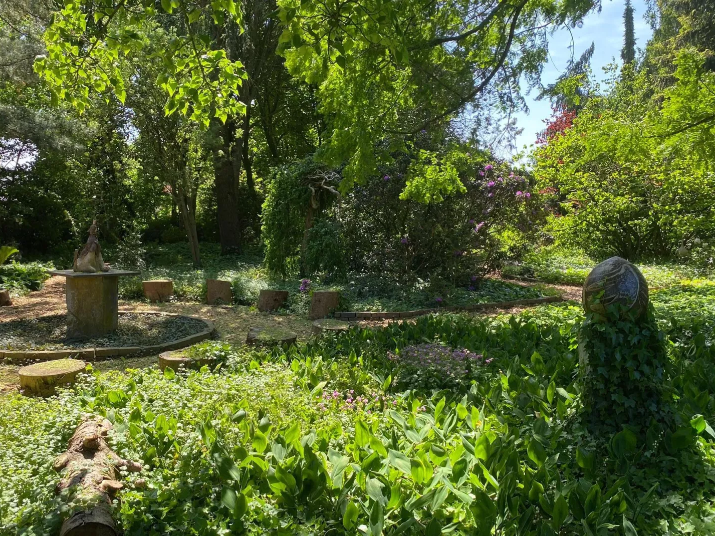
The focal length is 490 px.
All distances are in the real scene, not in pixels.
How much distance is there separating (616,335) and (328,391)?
1.98 m

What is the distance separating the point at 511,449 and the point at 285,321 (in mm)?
6197

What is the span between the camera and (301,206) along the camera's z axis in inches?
475

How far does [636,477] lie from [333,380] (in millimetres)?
2135

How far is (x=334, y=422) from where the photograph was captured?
300 centimetres

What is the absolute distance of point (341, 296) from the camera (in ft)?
29.1

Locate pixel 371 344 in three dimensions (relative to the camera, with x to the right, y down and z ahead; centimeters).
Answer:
(13, 77, 496)

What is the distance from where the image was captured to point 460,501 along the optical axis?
219cm

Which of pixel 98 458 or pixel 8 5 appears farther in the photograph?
pixel 8 5

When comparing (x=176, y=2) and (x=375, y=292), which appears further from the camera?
(x=375, y=292)

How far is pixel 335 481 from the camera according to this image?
7.28ft

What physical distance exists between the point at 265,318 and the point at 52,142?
5.70 m

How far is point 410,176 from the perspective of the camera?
7.99 metres

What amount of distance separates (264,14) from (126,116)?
5.27 metres

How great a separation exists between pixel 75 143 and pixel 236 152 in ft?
21.5

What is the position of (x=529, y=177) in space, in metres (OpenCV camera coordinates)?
(4.49, -2.36, 13.07)

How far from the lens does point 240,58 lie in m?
14.4

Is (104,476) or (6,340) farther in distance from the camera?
(6,340)

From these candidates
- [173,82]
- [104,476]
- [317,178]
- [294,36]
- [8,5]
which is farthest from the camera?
[317,178]

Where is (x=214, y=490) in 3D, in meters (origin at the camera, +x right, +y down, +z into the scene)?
(-0.67, 1.05, 2.30)

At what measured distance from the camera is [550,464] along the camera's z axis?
2421 mm

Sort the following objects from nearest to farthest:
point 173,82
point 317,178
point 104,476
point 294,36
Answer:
point 104,476 < point 294,36 < point 173,82 < point 317,178

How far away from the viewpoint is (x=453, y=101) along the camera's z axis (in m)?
6.13
